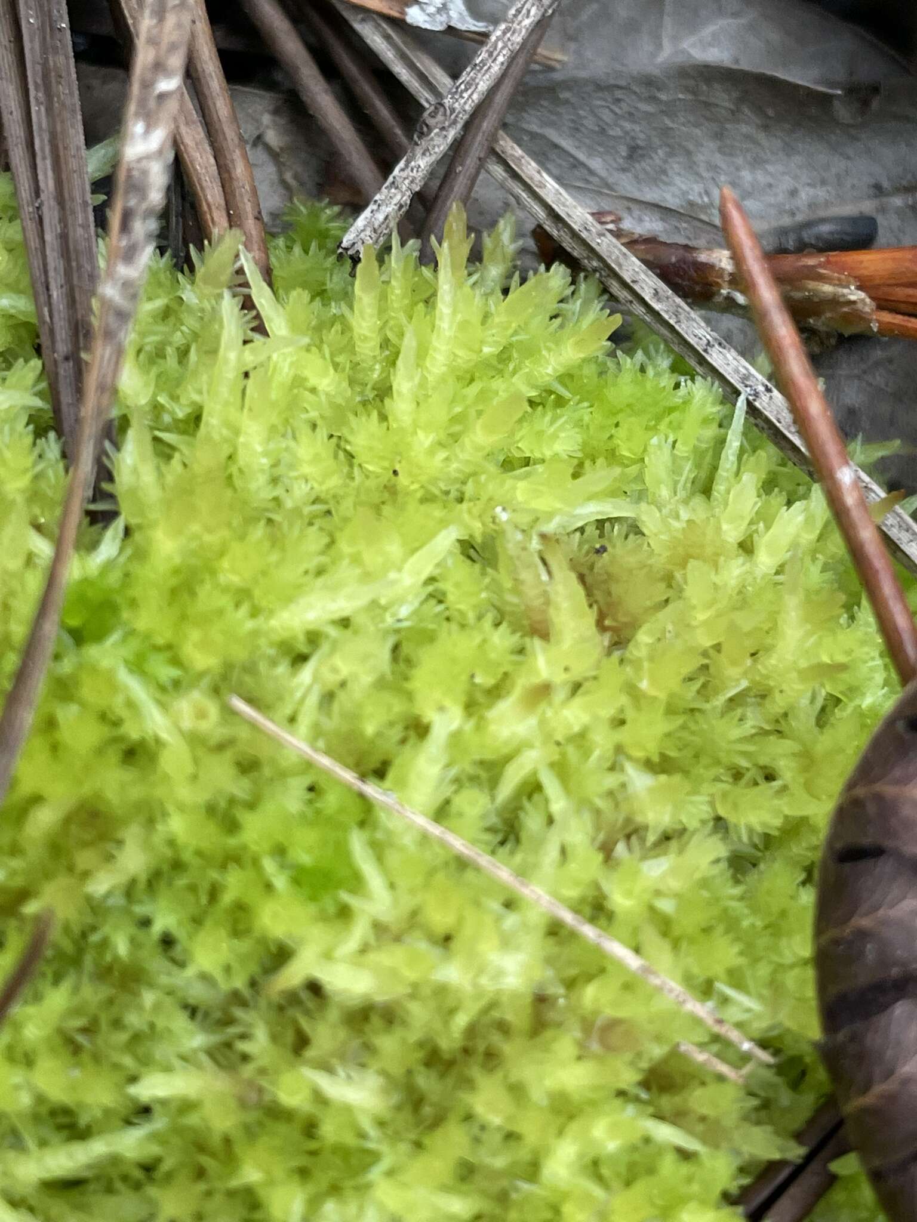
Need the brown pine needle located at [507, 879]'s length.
1.7 inches

